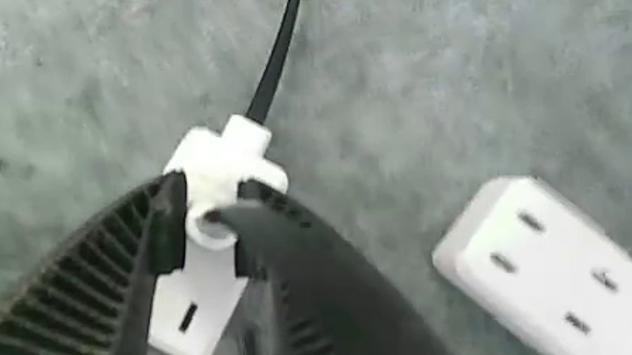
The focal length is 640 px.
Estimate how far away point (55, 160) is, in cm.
16.6
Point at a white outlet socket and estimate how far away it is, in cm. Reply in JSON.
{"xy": [562, 283], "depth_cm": 14.8}
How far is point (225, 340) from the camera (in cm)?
16.1
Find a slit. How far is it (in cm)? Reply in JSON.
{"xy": [184, 320], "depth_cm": 13.6}
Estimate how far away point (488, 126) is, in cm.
17.5
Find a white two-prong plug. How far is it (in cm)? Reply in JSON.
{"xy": [217, 171], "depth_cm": 13.9}
